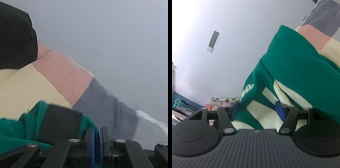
Pixel column 139, row 47 is how far from the camera? Reply in plain English.
Somewhere near 1.33 m.
Pixel column 147, row 85 is how far from the camera? Reply in plain English.
Somewhere near 1.45 m.
Pixel column 146, row 74 is how far from the camera? Reply in plain English.
Somewhere near 1.42 m.
Pixel column 104, row 159 is how far from the camera? Reply in plain English.
Somewhere near 0.10 m.
Pixel column 128, row 8 is how far from the camera? Reply in plain English.
Somewhere near 1.23 m.
Pixel column 133, row 162 is how far from the camera? Reply in plain English.
Somewhere near 0.08 m.
